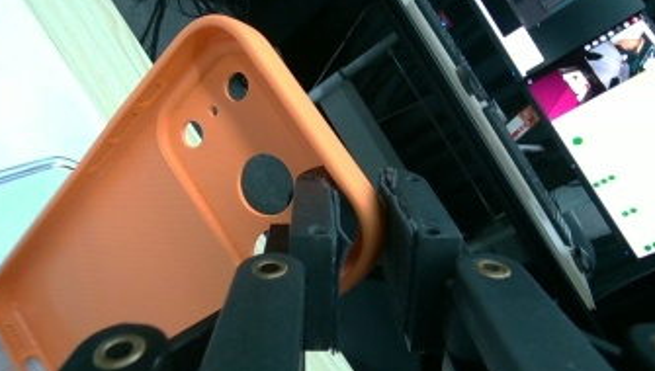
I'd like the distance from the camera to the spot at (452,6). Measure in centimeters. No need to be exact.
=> 135 centimeters
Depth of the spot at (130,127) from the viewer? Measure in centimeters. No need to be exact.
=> 13 centimeters
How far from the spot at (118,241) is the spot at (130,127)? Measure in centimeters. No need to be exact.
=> 4 centimeters
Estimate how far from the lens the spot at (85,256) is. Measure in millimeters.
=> 146 millimeters
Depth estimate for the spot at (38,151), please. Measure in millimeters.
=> 211 millimeters
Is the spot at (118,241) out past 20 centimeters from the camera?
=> no
